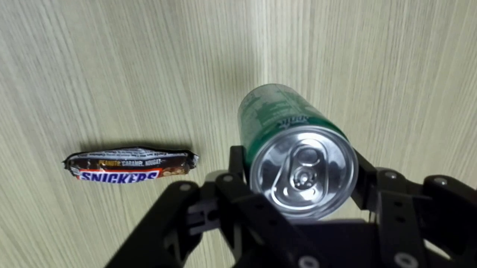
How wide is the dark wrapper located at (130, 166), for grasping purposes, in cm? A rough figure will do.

That'd be about 4 centimeters.

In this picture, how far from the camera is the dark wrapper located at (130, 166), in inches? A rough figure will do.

Depth: 11 inches.

